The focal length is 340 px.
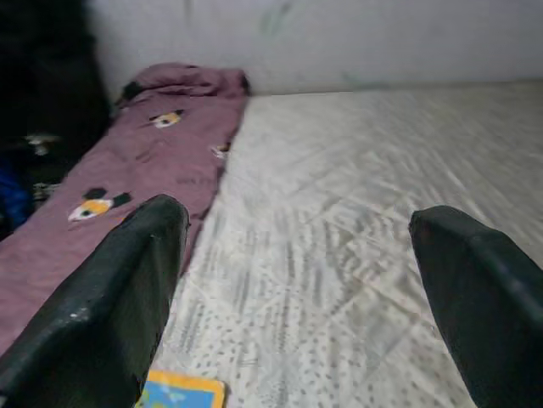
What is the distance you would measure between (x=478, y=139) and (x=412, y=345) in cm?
72.3

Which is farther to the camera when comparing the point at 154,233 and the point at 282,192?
the point at 282,192

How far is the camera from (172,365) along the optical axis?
49.1 centimetres

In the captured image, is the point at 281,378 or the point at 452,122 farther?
the point at 452,122

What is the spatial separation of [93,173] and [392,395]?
86.2 centimetres

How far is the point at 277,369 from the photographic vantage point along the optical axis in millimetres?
477

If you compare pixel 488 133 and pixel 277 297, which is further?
pixel 488 133

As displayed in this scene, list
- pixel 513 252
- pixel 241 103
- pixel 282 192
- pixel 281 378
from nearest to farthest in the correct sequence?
pixel 513 252, pixel 281 378, pixel 282 192, pixel 241 103

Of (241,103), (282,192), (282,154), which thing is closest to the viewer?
(282,192)

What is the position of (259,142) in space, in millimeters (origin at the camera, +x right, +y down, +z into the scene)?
(-38, -173, 1052)

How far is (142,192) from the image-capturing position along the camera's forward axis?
2.751 feet

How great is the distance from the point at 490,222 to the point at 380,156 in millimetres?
323

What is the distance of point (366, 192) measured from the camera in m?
0.80

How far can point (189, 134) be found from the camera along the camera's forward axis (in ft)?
3.46

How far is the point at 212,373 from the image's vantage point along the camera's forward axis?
478 mm

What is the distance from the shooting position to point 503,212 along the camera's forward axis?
0.71 metres

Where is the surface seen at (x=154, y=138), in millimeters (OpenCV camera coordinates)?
(-357, -184, 1056)

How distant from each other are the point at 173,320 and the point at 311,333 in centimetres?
21.9

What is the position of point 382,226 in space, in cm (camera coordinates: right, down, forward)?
(22.4, 5.5, 70.2)

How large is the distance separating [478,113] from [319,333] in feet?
3.22

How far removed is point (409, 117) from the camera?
3.710ft

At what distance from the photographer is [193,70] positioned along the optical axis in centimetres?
130.3
